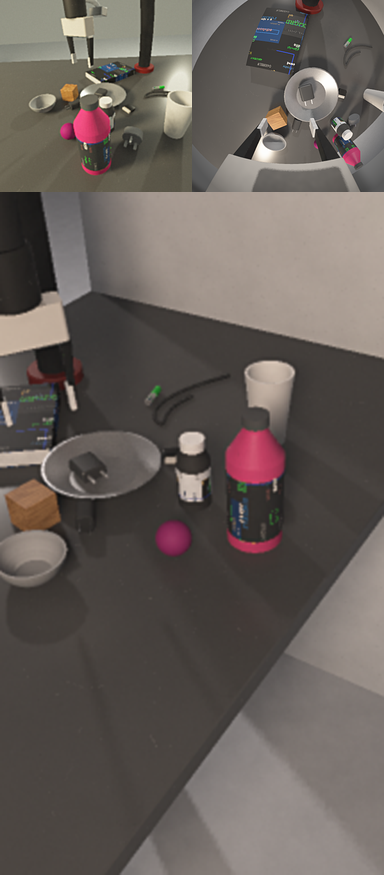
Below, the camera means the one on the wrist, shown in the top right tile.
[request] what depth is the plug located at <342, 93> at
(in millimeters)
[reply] Around 242 millimetres
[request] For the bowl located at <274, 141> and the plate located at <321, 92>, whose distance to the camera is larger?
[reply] The bowl
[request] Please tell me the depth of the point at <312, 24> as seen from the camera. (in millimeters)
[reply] Around 198 millimetres
